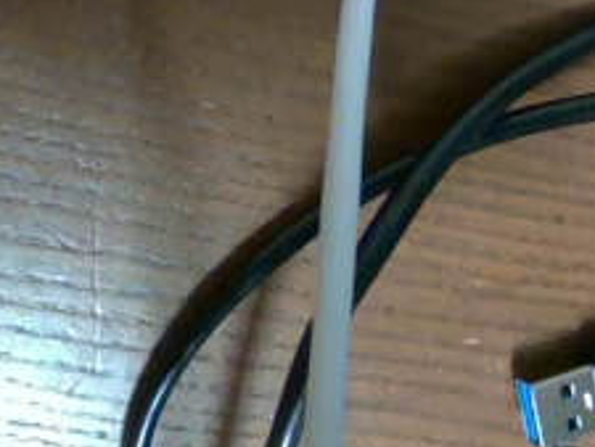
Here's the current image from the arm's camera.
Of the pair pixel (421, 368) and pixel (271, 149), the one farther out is pixel (421, 368).
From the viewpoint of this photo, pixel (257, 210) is thirteen centimetres away.
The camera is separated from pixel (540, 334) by sixteen centimetres.
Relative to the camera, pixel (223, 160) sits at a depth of thirteen centimetres.
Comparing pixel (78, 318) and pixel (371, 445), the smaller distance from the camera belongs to pixel (78, 318).
